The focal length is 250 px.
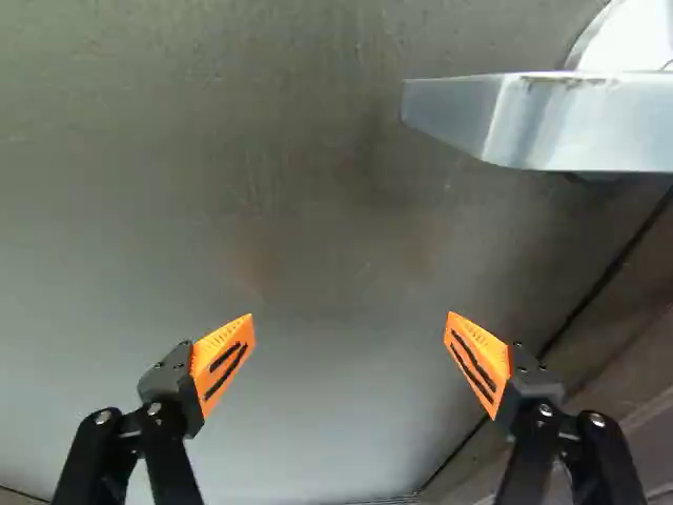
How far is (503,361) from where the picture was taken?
125 mm

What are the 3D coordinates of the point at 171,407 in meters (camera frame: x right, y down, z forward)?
(-0.075, 0.062, 0.106)

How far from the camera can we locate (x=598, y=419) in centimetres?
9.7

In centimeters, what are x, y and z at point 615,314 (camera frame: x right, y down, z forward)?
(21.4, 4.1, 19.2)

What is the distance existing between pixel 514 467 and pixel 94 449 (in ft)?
0.488

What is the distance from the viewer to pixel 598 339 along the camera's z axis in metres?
0.205

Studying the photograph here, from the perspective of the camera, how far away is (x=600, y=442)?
8.8 cm

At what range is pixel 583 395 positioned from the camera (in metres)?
0.214

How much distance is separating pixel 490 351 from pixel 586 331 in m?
0.163

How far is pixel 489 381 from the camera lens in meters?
0.126

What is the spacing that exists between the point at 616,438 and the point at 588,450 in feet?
0.037

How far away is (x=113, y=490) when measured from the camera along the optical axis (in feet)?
0.283

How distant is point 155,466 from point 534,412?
0.144 m

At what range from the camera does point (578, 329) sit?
22.7 cm

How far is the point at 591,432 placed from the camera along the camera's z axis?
0.092 meters

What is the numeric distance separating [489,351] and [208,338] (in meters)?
0.158

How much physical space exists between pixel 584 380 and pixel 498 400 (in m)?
0.173

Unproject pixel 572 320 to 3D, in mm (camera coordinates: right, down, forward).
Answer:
(215, 55, 233)
